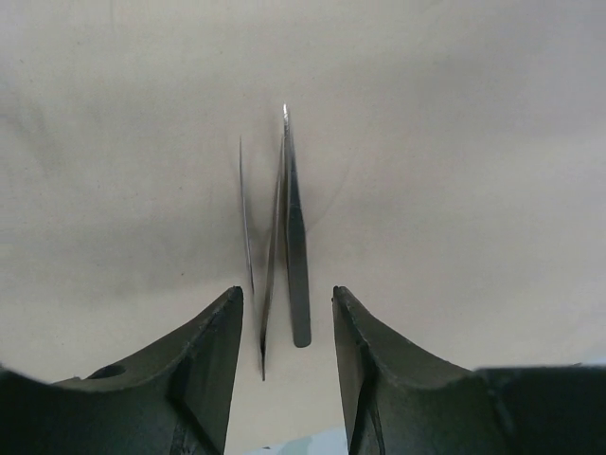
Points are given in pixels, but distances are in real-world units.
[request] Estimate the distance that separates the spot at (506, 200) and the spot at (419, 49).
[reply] 0.096 meters
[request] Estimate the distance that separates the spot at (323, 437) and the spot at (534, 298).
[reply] 0.164 meters
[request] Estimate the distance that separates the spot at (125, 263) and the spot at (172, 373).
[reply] 0.114 meters
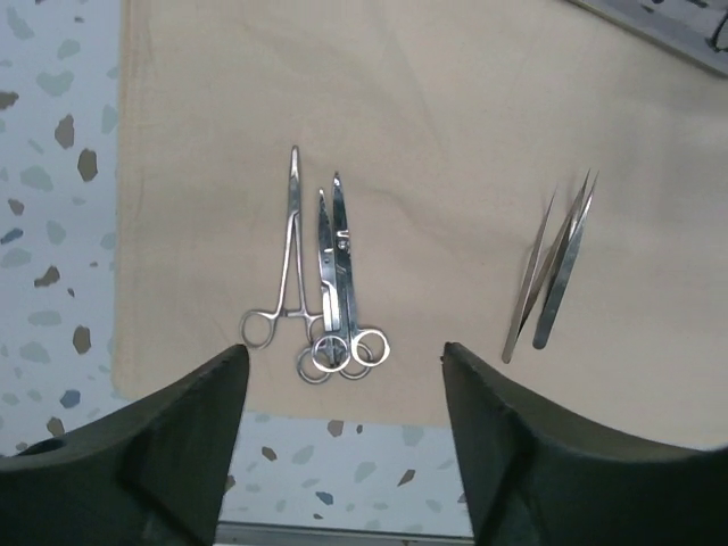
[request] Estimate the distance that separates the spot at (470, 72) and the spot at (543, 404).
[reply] 0.254 meters
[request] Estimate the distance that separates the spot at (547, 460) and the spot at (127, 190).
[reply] 0.300 meters
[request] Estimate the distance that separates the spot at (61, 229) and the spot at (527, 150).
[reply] 0.315 meters
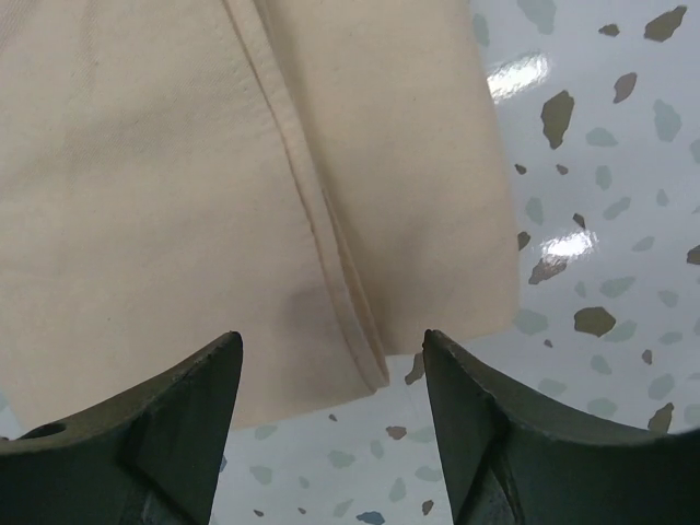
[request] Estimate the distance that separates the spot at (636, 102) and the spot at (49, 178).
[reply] 0.252 meters
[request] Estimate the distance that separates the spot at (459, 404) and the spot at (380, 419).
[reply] 0.135 meters
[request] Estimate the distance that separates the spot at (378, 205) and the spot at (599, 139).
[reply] 0.112 meters
